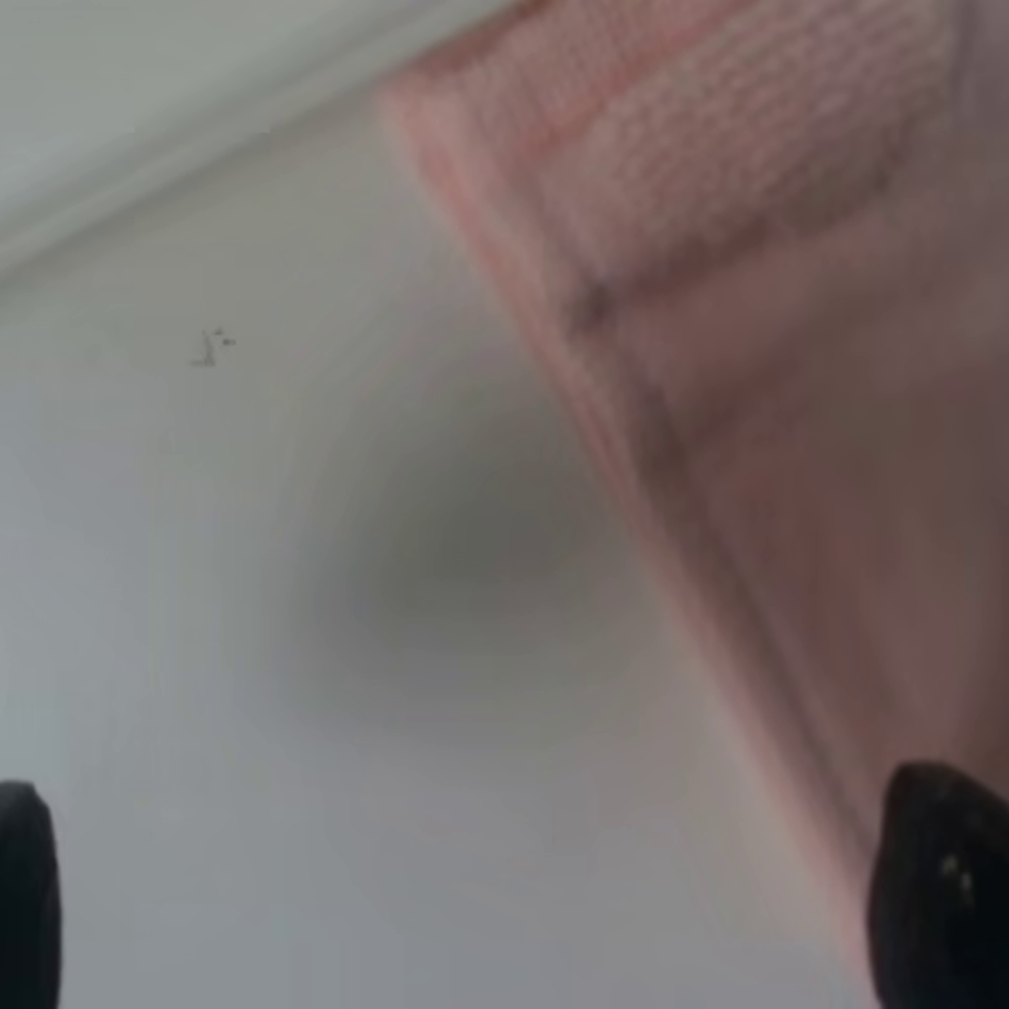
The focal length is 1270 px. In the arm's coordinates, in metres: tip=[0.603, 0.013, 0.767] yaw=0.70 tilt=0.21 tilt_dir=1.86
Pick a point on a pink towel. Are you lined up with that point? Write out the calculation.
Pink towel: pixel (772, 228)
Spot straight below the gripper: (418, 691)
Offset right in the picture: about 0.039 m
Offset up in the picture: about 0.056 m
Picture right, in the arm's axes = (cos(yaw), sin(yaw)) = (cos(0.70), sin(0.70)) = (0.765, 0.644)
Picture up, in the arm's axes = (-sin(yaw), cos(yaw)) = (-0.644, 0.765)
Move = offset right * picture right + offset up * picture up = 0.039 * (0.765, 0.644) + 0.056 * (-0.644, 0.765) = (-0.006, 0.068) m
Target = tip + move = (0.603, 0.013) + (-0.006, 0.068) = (0.597, 0.081) m
Distance to move = sqrt((-0.006)^2 + 0.068^2) = 0.068 m
Lined up (within 0.02 m)? 0.068 >= 0.02, so no
